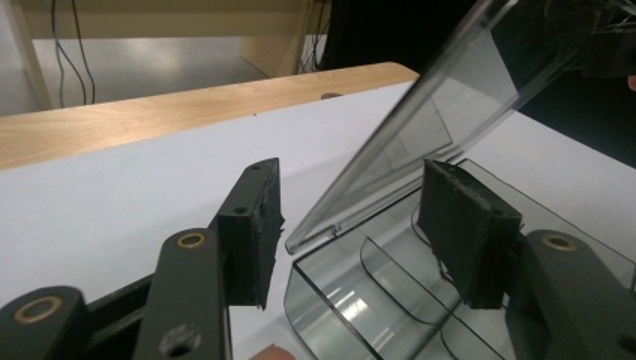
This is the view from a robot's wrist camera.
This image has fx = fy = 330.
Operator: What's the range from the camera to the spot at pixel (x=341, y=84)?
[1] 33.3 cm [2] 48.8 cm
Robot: [2]
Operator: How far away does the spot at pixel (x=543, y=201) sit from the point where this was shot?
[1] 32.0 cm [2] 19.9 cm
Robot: [1]
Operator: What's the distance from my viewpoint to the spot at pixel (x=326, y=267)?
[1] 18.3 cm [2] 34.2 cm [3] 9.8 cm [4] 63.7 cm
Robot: [1]
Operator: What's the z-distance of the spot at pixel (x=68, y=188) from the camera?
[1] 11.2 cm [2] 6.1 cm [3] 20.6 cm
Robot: [3]
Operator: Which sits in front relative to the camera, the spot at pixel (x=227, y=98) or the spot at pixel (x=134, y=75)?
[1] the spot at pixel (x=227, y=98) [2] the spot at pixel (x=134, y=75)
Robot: [1]
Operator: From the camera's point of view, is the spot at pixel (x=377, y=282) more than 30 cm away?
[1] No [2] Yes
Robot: [1]
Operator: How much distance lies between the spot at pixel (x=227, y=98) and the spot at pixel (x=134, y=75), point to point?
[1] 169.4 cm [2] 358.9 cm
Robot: [1]
